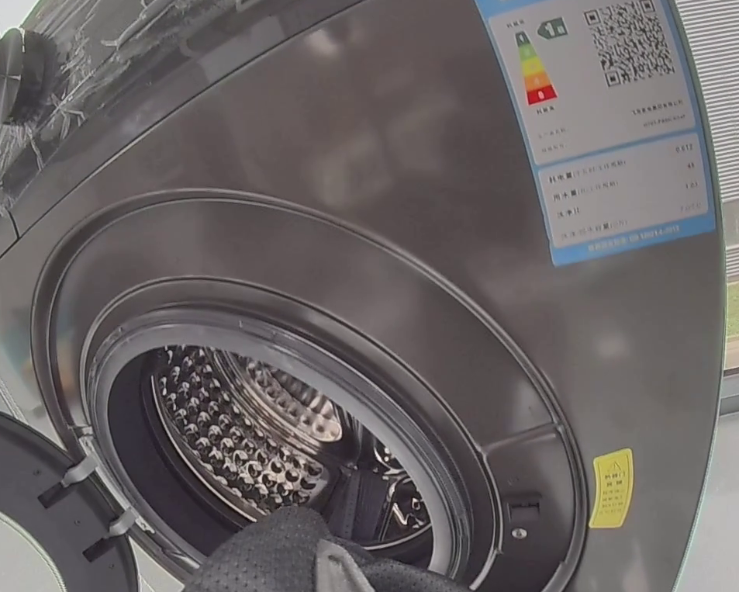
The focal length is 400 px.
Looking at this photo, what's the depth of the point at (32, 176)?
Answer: 195 millimetres or so.
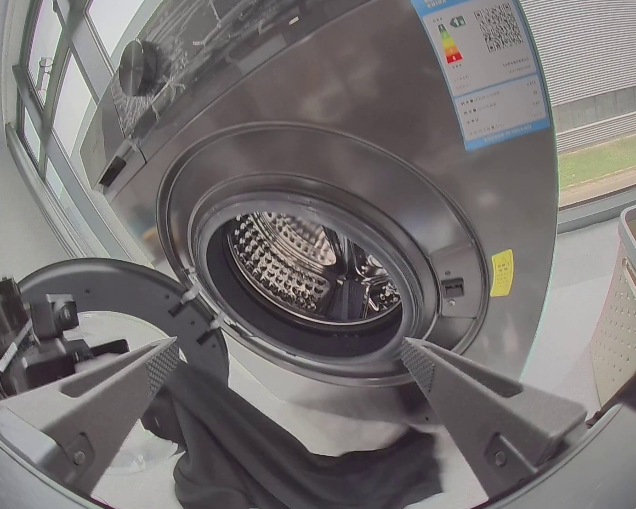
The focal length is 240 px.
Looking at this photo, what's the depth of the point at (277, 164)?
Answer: 202 millimetres or so.
